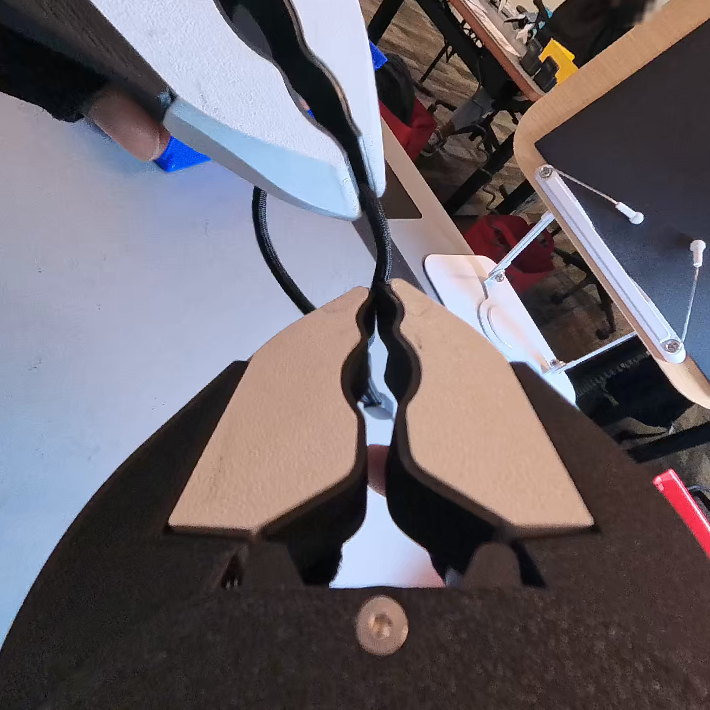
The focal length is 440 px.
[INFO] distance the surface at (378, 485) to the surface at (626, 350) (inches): 46
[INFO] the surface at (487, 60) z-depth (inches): 60
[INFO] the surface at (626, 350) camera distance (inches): 48
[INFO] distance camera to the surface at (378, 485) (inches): 13
